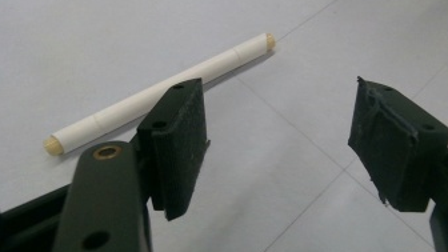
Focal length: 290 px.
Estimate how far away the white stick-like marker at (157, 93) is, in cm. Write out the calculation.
Real span ≈ 14.7 cm
Edge pixels: (46, 150), (272, 36)
Span in pixels = √((272 − 46)² + (150 − 36)²) = 253 px
Depth = focal length × real span / span in pixels = 290 × 14.7 / 253 = 16.8 cm
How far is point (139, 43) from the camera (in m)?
0.20
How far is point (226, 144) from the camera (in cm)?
16.3
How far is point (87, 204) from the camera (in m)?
0.06
